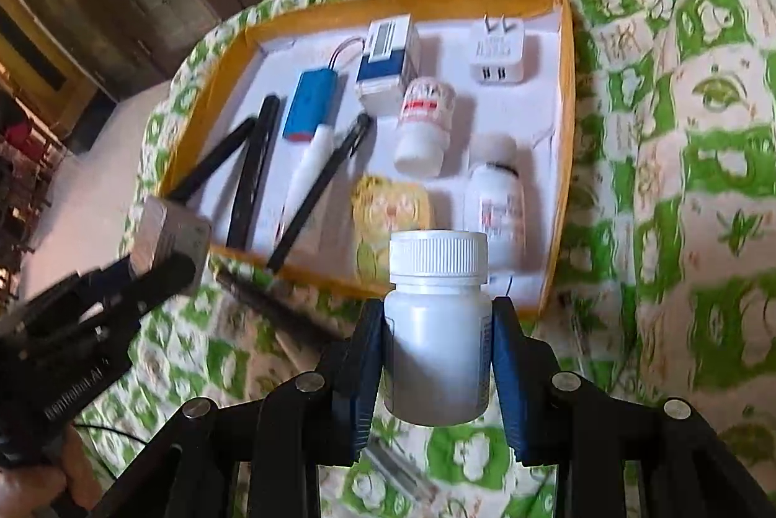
**Question:** I want to know how far the dark pen located at (x=281, y=304) is from the white plastic bottle located at (x=437, y=341). In inches, please. A rough figure will do. Say it as you would aloud.
**Answer:** seven inches

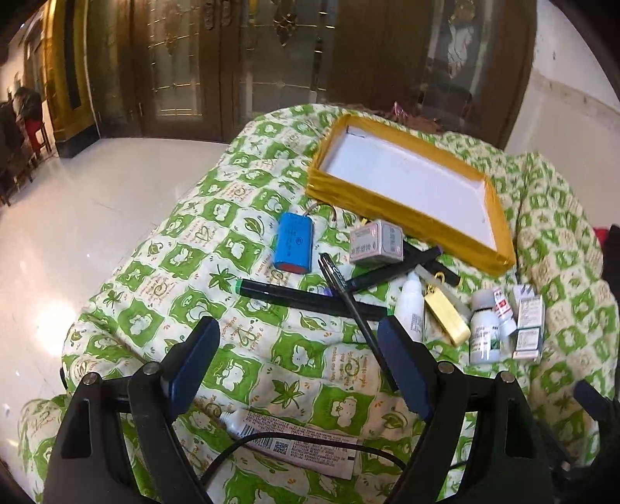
**Question:** I want to know how far the white ointment tube located at (x=295, y=444) is from the small grey box located at (x=375, y=242). In inches, please. A rough figure will do. Say it as you would aloud.
**Answer:** seven inches

